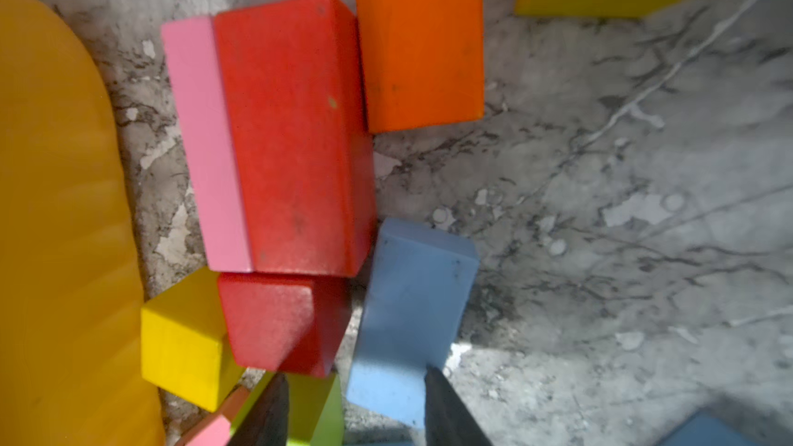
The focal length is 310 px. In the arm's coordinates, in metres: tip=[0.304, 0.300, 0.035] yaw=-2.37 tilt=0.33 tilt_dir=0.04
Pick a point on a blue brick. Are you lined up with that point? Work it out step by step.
Blue brick: pixel (410, 309)
Where the gripper would land: (365, 373)
Offset right in the picture ≈ 0.014 m
Offset up in the picture ≈ 0.024 m
Picture right, in the arm's axes = (cos(yaw), sin(yaw)) = (cos(-2.37), sin(-2.37)) = (-0.717, -0.697)
Picture up, in the arm's axes = (-sin(yaw), cos(yaw)) = (0.697, -0.717)
Move = offset right · picture right + offset up · picture up = 0.014 · (-0.717, -0.697) + 0.024 · (0.697, -0.717) = (0.007, -0.027) m
Target = tip + move = (0.304, 0.300) + (0.007, -0.027) = (0.311, 0.273) m
Length of the move = √(0.007² + (-0.027)²) = 0.028 m
Lined up (within 0.02 m)? 0.028 ≥ 0.02, so no
